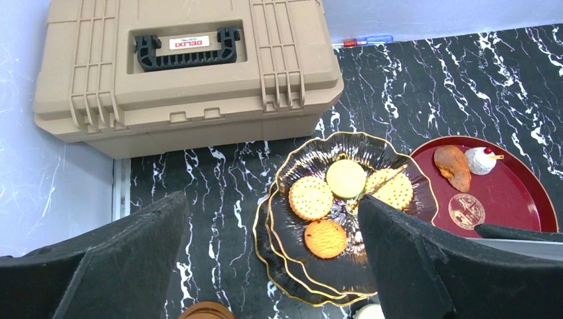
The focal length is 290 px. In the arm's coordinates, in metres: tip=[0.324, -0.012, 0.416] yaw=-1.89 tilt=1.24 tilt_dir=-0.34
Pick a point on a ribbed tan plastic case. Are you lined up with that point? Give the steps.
Ribbed tan plastic case: at (139, 112)
Where the gripper would land if lowered straight down: (265, 249)
Error right in the image ≈ -0.182 m
Error up in the image ≈ 0.172 m
Image right, in the arm's axes = (cos(yaw), sin(yaw)) = (cos(-1.89), sin(-1.89)) = (-0.314, -0.949)
Image up, in the arm's axes = (-sin(yaw), cos(yaw)) = (0.949, -0.314)
Move = error right × image right + error up × image up = -0.182 × (-0.314, -0.949) + 0.172 × (0.949, -0.314) = (0.220, 0.119) m
Target = tip + move = (0.324, -0.012) + (0.220, 0.119) = (0.544, 0.107) m
Length of the move = √(0.220² + 0.119²) = 0.250 m
Lined up (within 0.02 m)? 0.250 ≥ 0.02, so no
